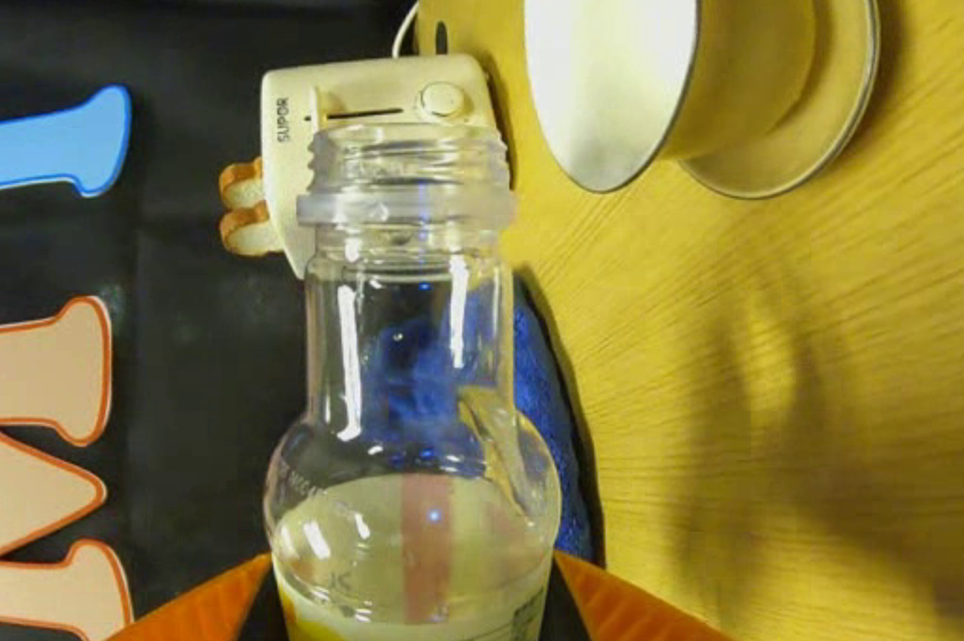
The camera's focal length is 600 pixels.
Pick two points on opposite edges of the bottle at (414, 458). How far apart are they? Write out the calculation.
Physical size ≈ 5.3 cm
Opposite edges: (280, 443), (556, 475)
Size in the image = √((556 − 280)² + (475 − 443)²) = 278 px
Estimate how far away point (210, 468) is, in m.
0.462
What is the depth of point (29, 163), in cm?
52.6
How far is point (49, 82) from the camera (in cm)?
55.5
